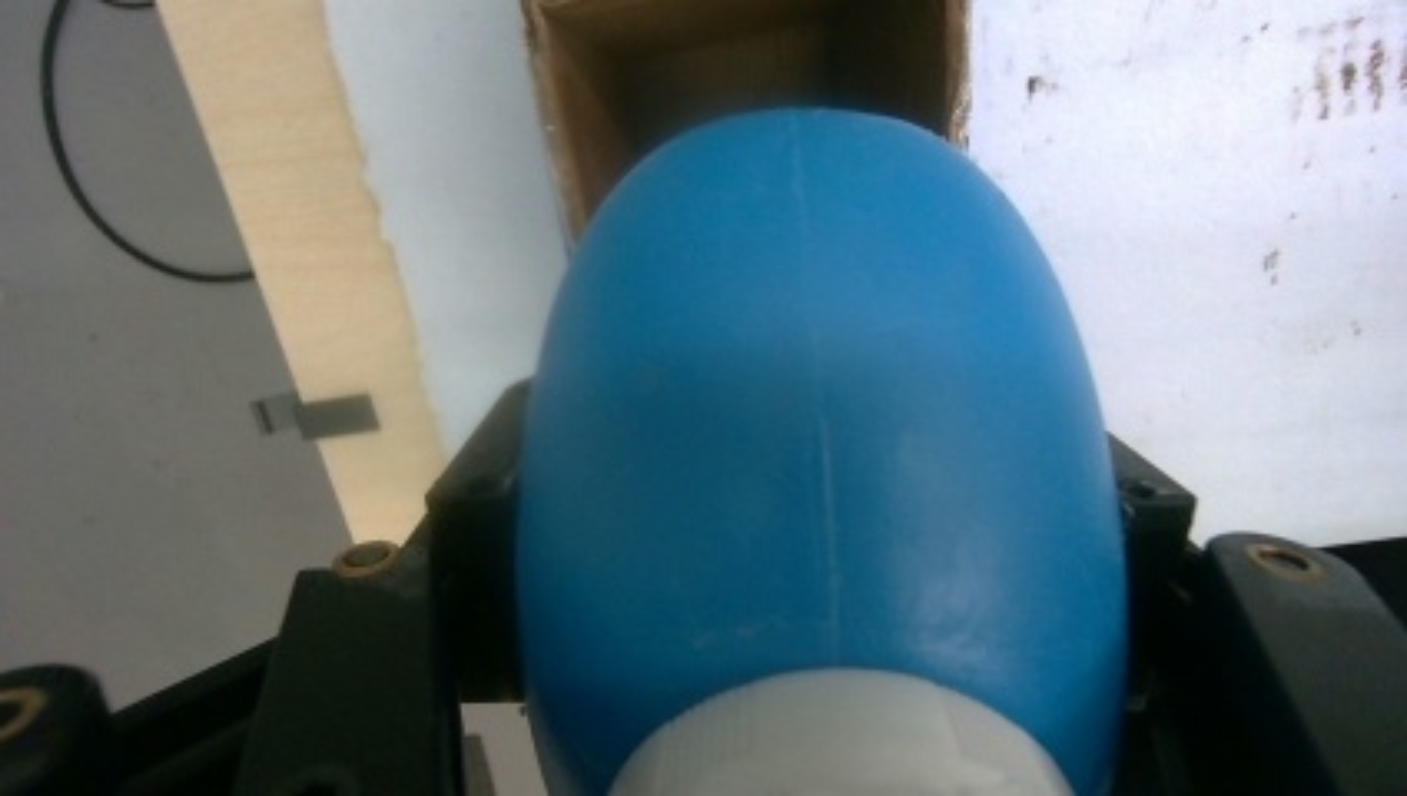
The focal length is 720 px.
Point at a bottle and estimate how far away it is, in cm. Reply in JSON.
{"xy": [814, 449], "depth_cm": 6.6}
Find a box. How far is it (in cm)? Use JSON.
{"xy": [731, 67], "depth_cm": 31.1}
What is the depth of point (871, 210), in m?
0.076
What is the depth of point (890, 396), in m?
0.067
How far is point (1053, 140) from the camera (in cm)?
32.3
